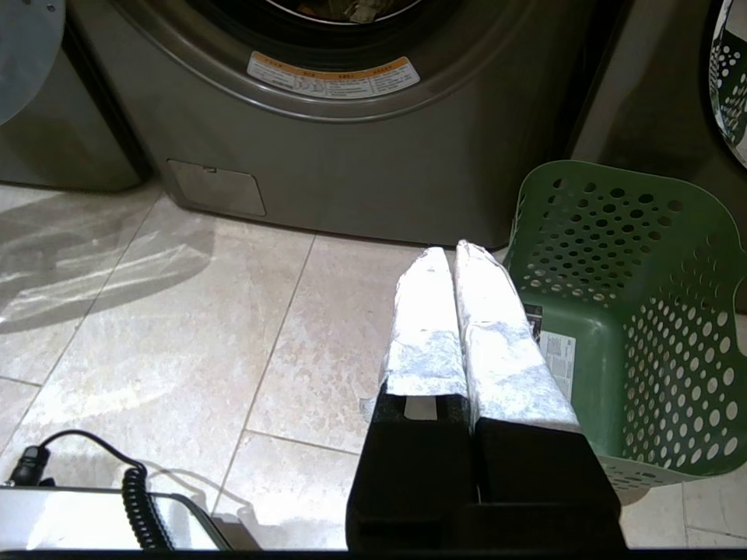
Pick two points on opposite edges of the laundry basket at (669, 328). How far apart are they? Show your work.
True size ≈ 39.2 cm
Opposite edges: (603, 166), (729, 472)
Size in the image = √((729 − 603)² + (472 − 166)²) = 331 px
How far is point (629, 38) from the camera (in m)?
0.57
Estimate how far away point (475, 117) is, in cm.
69.8
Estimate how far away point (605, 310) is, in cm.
88.6
